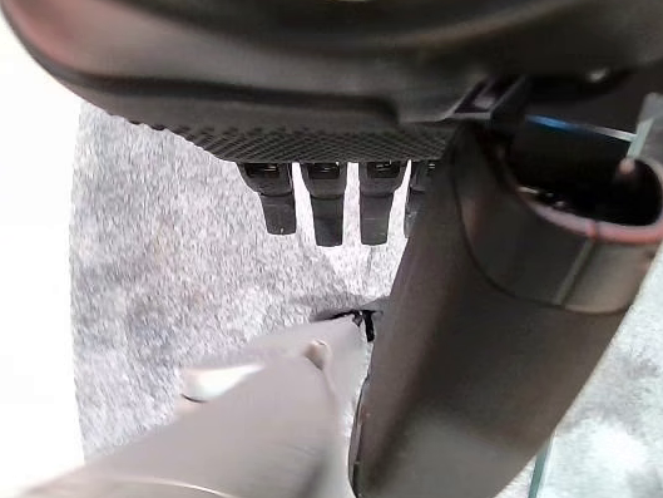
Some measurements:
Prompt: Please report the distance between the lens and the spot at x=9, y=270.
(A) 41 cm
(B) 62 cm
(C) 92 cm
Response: (B) 62 cm

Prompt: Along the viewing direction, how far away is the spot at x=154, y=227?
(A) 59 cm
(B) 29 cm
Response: (A) 59 cm

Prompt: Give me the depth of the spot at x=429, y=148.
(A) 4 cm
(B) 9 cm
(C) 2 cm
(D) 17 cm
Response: (B) 9 cm

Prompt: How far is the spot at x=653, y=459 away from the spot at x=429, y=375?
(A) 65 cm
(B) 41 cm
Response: (A) 65 cm

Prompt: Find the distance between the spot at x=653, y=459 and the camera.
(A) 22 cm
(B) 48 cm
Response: (B) 48 cm

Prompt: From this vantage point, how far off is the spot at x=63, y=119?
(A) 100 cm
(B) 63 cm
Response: (B) 63 cm

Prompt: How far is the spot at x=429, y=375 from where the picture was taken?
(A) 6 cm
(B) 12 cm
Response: (A) 6 cm

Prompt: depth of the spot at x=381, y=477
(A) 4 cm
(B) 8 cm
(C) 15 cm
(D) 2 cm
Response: (B) 8 cm

